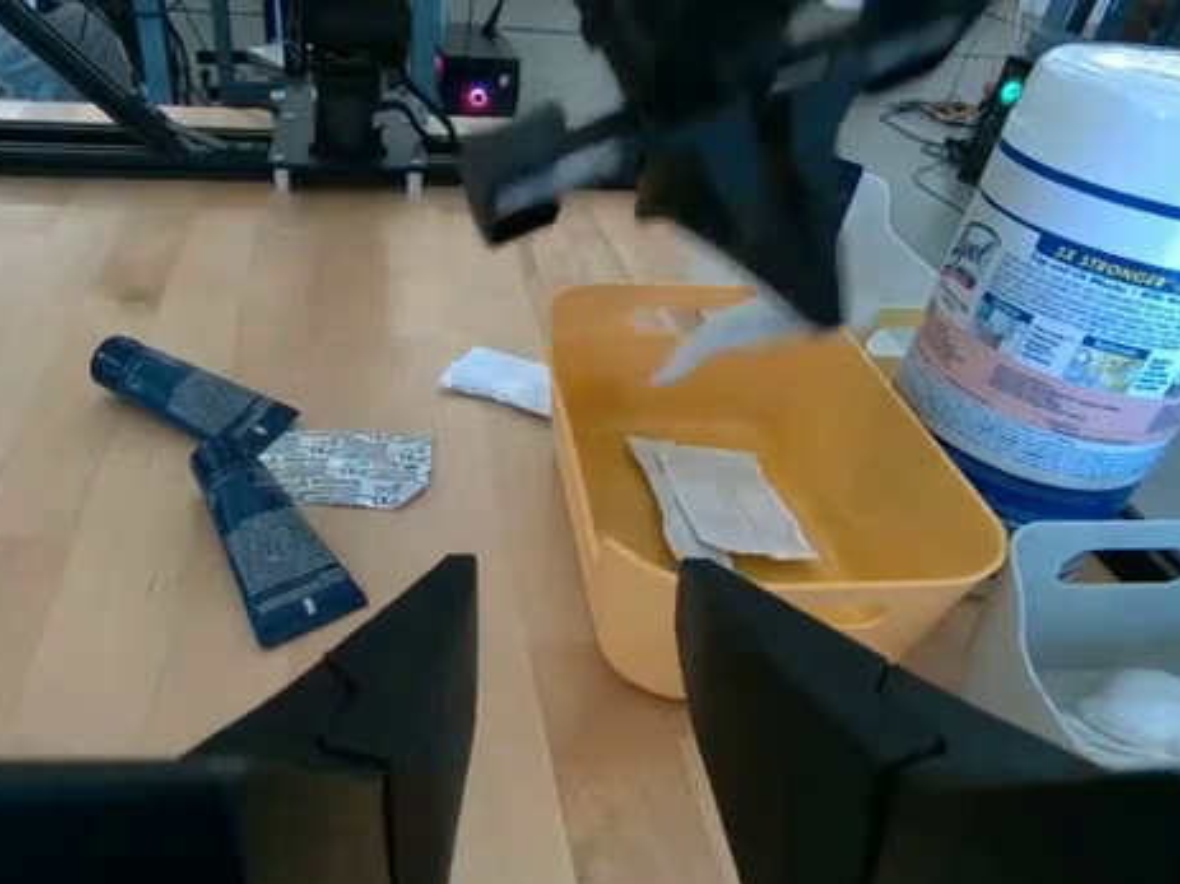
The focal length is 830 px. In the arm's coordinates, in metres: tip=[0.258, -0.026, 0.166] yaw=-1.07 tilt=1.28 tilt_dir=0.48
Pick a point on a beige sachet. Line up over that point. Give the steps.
Beige sachet: pixel (717, 498)
Going straight down, the gripper lands: below the picture
Offset right in the picture ≈ 0.099 m
Offset up in the picture ≈ 0.224 m
Picture right, in the arm's axes = (cos(yaw), sin(yaw)) = (cos(-1.07), sin(-1.07)) = (0.480, -0.877)
Picture up, in the arm's axes = (-sin(yaw), cos(yaw)) = (0.877, 0.480)
Move = offset right × picture right + offset up × picture up = 0.099 × (0.480, -0.877) + 0.224 × (0.877, 0.480) = (0.244, 0.021) m
Target = tip + move = (0.258, -0.026) + (0.244, 0.021) = (0.502, -0.005) m
Distance to move = √(0.244² + 0.021²) = 0.245 m
Already lined up (within 0.02 m)? 0.245 ≥ 0.02, so no
